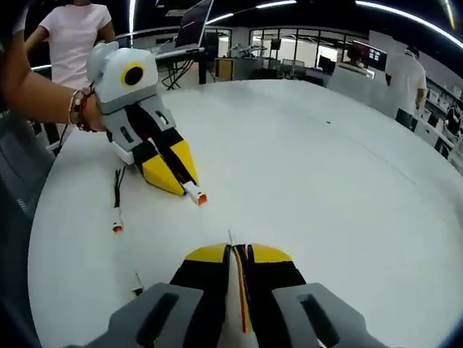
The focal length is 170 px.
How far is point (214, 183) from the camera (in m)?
0.187
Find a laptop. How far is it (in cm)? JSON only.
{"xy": [190, 36], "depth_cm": 53.1}
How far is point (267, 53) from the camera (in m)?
4.307
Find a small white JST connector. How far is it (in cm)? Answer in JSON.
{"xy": [193, 191], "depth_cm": 16.5}
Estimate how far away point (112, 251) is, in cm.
11.0
